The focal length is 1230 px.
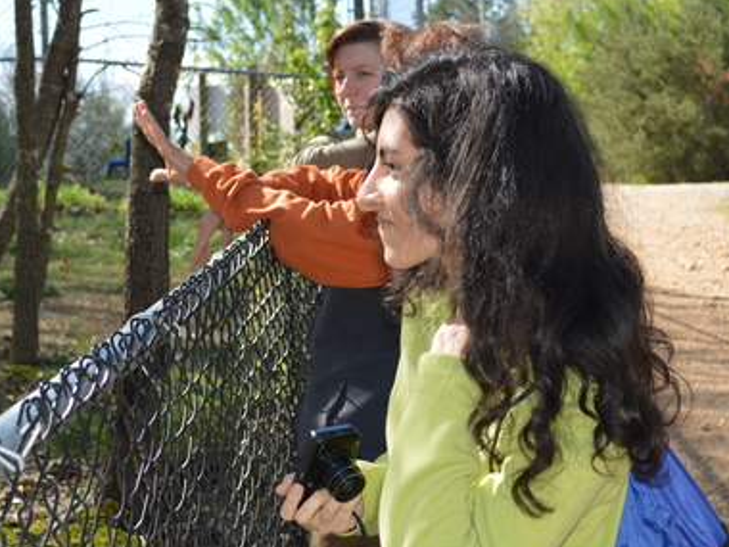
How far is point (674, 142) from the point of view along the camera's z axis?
2801 centimetres

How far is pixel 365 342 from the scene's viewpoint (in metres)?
2.99

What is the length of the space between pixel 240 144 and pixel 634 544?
42.0ft

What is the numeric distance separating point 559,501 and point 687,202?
15.4m

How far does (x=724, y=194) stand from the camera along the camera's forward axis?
57.0 ft

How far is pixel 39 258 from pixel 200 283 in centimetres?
464

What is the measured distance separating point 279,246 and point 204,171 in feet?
1.16

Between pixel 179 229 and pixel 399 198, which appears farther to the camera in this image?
pixel 179 229

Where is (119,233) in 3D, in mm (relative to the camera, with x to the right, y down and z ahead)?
(-2791, -463, 14110)

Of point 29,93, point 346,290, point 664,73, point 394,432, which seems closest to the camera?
point 394,432

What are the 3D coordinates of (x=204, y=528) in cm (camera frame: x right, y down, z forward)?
(-36, 58, 283)

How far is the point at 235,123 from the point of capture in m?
14.6

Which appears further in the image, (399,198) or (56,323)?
(56,323)

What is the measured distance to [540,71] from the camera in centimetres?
189

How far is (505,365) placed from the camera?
1714 millimetres

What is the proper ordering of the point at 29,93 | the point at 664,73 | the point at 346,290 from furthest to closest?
1. the point at 664,73
2. the point at 29,93
3. the point at 346,290

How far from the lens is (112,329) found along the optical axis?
8.96 meters

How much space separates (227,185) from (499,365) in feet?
5.49

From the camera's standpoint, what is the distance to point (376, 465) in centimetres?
216

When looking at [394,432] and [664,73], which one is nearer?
[394,432]

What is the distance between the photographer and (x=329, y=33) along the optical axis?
10654mm

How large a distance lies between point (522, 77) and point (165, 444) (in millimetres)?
1008

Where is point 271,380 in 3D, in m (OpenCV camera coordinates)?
(-0.26, 0.31, 3.51)
